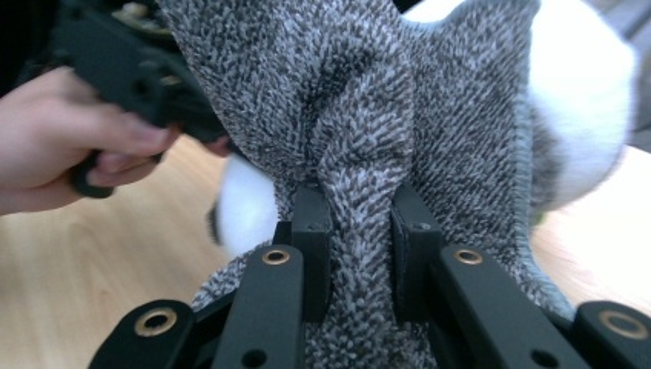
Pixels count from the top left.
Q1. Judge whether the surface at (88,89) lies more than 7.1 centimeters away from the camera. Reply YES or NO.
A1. YES

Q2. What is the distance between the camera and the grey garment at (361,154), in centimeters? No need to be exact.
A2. 8 centimeters

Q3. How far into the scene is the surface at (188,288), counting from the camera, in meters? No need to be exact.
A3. 0.26 meters

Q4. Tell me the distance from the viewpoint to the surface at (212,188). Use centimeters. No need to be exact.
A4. 33 centimeters

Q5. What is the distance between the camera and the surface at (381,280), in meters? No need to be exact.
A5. 0.08 meters

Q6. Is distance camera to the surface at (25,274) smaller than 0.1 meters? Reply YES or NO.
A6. NO

